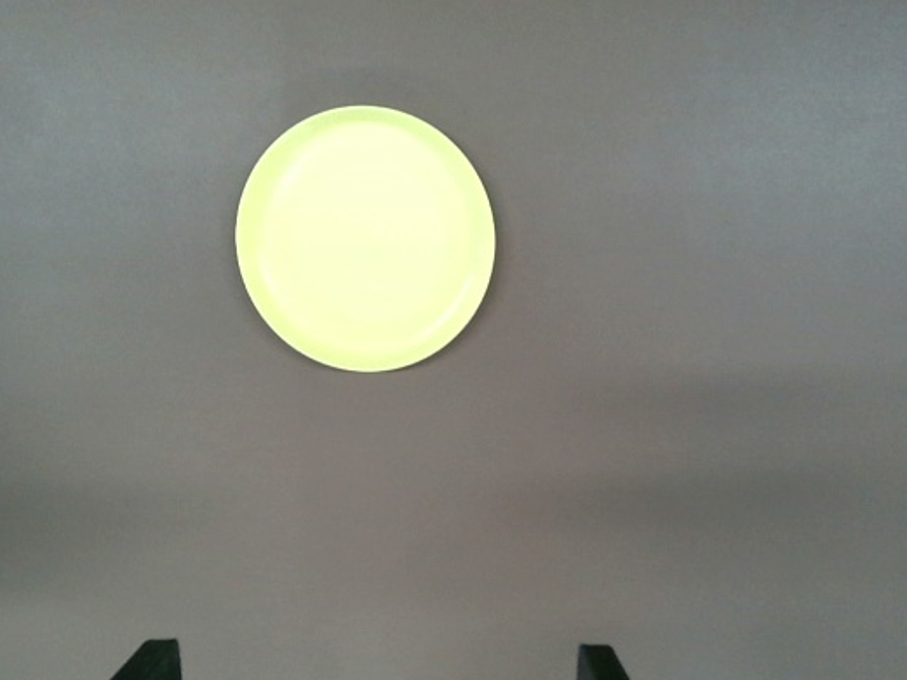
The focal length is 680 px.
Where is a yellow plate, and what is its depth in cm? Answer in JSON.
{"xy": [366, 239], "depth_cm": 49.5}
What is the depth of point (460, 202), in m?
0.48
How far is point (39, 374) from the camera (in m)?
0.52
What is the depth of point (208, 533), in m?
0.55
